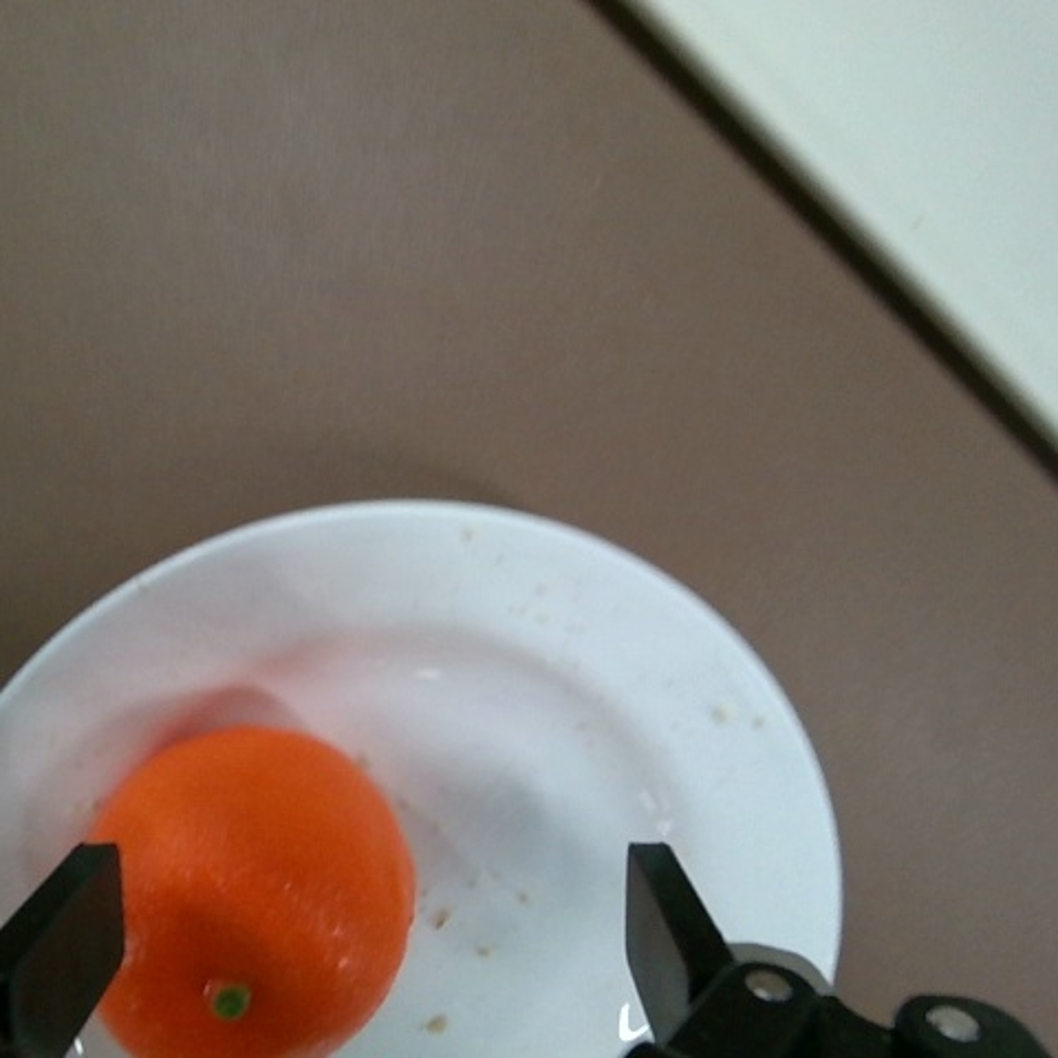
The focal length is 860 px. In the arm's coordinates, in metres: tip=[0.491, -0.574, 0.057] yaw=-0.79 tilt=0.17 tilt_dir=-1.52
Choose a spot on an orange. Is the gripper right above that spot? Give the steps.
Orange: at (263, 849)
Going straight down, the gripper lands at: (373, 839)
Gap right in the image ≈ -0.021 m
Gap up in the image ≈ 0.006 m
Image right, in the arm's axes = (cos(yaw), sin(yaw)) = (cos(-0.79), sin(-0.79)) = (0.704, -0.710)
Image up, in the arm's axes = (-sin(yaw), cos(yaw)) = (0.710, 0.704)
Move = gap right × image right + gap up × image up = -0.021 × (0.704, -0.710) + 0.006 × (0.710, 0.704) = (-0.011, 0.019) m
New position = tip + move = (0.491, -0.574) + (-0.011, 0.019) = (0.480, -0.555) m
Length of the move = √((-0.011)² + 0.019²) = 0.022 m
Lined up (within 0.02 m)? 0.022 ≥ 0.02, so no
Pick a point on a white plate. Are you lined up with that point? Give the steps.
White plate: at (552, 710)
Going straight down, the gripper lands at: (373, 839)
Gap right in the image ≈ 0.047 m
Gap up in the image ≈ 0.009 m
Image right, in the arm's axes = (cos(yaw), sin(yaw)) = (cos(-0.79), sin(-0.79)) = (0.704, -0.710)
Image up, in the arm's axes = (-sin(yaw), cos(yaw)) = (0.710, 0.704)
Move = gap right × image right + gap up × image up = 0.047 × (0.704, -0.710) + 0.009 × (0.710, 0.704) = (0.039, -0.027) m
New position = tip + move = (0.491, -0.574) + (0.039, -0.027) = (0.530, -0.601) m
Length of the move = √(0.039² + (-0.027)²) = 0.047 m
Lined up (within 0.02 m)? 0.047 ≥ 0.02, so no
